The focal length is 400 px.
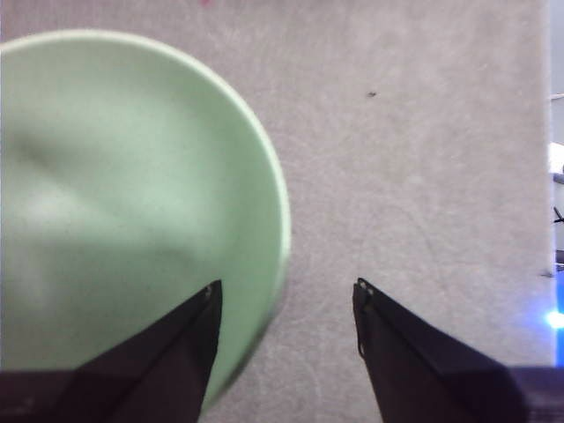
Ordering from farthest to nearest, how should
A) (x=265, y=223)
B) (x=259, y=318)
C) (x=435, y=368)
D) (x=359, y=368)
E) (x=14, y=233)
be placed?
(x=359, y=368), (x=14, y=233), (x=265, y=223), (x=259, y=318), (x=435, y=368)

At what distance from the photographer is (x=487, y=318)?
254 millimetres

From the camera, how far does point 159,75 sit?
169 millimetres

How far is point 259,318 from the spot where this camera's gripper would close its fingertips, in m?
0.026

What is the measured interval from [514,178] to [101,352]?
274 millimetres

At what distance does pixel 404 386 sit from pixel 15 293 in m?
0.191

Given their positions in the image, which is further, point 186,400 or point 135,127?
point 135,127

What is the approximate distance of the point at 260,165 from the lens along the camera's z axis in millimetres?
170

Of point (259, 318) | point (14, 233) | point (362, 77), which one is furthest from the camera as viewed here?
point (362, 77)

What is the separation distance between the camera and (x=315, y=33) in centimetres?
29.0

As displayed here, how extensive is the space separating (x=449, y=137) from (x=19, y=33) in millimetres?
309

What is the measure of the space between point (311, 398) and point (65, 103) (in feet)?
0.672

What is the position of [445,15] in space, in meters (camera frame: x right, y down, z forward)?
(0.116, -0.146, 0.298)

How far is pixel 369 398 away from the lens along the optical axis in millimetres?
241

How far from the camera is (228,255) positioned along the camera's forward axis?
0.200 metres

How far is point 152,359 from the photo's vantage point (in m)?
0.083

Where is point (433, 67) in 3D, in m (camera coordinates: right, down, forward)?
(0.104, -0.104, 0.289)

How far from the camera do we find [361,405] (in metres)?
0.240

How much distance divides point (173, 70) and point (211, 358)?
114 mm

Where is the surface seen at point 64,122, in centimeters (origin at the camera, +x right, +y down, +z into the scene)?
(-10.3, -4.1, 18.5)

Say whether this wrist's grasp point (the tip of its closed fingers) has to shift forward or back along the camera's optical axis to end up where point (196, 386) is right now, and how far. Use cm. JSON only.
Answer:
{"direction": "back", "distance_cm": 2.8}

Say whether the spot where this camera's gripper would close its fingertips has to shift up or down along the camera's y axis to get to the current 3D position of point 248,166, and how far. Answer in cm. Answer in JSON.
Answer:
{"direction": "up", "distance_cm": 4.7}

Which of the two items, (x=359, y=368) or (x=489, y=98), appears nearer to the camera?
(x=359, y=368)

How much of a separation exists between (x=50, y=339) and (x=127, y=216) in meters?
0.070

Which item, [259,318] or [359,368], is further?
[359,368]

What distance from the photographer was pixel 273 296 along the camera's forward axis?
0.156 metres

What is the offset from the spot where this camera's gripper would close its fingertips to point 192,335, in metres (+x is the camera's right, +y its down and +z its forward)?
(-0.024, 0.004, -0.032)
